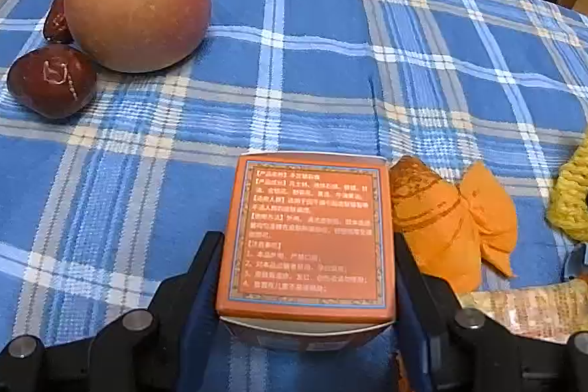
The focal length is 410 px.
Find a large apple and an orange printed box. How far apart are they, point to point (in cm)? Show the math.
Large apple: at (139, 7), depth ≈ 16.5 cm
Orange printed box: at (305, 236), depth ≈ 10.2 cm
Difference in the image plane ≈ 11.2 cm
Depth difference = 16.5 - 10.2 = 6.3 cm
Straight-line distance = sqrt(difference in the image plane^2 + depth difference^2) = sqrt(11.2^2 + 6.3^2) = 12.9 cm
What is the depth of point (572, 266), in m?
0.16
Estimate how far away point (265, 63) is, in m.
0.22
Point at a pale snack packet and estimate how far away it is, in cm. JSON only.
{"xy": [540, 306], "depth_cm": 12.9}
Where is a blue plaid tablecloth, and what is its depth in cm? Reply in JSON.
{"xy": [315, 70], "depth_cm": 22.0}
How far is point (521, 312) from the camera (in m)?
0.13
